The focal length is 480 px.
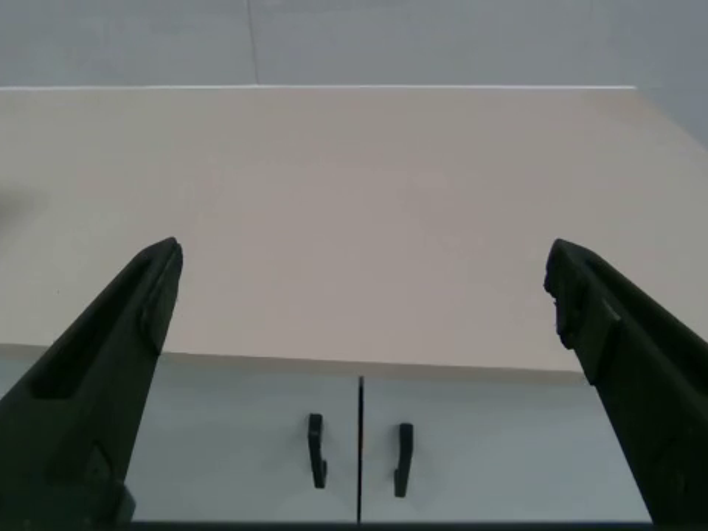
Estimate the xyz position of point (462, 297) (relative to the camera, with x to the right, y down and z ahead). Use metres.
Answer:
(0.092, 0.027, 0.417)

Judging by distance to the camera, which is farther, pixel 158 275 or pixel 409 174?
pixel 409 174

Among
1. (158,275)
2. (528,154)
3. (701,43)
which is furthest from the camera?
(701,43)

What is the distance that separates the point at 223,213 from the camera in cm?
50.7

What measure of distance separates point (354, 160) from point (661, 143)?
38.7cm

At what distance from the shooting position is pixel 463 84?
0.824 metres

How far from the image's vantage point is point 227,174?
56.0 centimetres

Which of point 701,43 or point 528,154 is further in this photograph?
point 701,43

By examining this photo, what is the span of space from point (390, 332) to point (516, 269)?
14.1cm

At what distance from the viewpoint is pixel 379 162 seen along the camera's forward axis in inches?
22.75

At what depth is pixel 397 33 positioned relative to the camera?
0.777 meters

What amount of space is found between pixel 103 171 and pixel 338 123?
0.304 meters

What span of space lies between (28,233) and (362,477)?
43.5 cm

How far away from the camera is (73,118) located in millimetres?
679

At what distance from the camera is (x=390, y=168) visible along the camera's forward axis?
1.869ft

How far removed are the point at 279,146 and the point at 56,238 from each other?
27.5 cm

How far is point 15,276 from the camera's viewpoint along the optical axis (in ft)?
1.444

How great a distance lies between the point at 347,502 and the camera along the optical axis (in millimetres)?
561

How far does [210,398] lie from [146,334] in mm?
365

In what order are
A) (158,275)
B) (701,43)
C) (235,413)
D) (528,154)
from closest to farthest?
(158,275), (235,413), (528,154), (701,43)

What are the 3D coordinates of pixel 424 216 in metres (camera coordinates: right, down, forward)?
(0.072, -0.051, 0.503)

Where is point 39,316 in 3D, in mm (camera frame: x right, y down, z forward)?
(-272, 44, 404)
